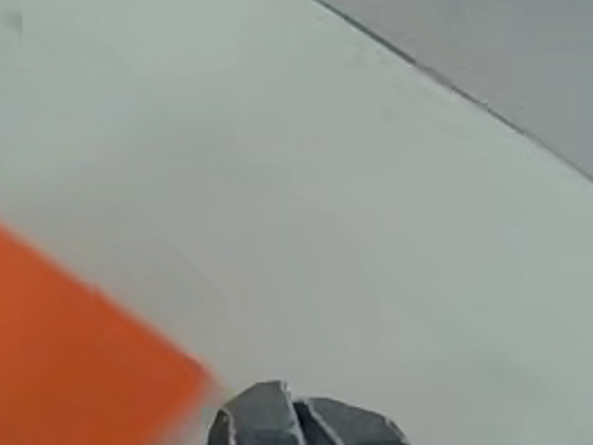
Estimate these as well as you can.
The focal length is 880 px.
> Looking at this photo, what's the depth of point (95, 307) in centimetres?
15.9 cm
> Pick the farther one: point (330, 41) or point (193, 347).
point (330, 41)
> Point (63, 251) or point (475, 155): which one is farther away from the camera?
point (475, 155)
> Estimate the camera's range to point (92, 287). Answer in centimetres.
16.2 cm
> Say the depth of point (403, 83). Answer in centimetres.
20.8 cm
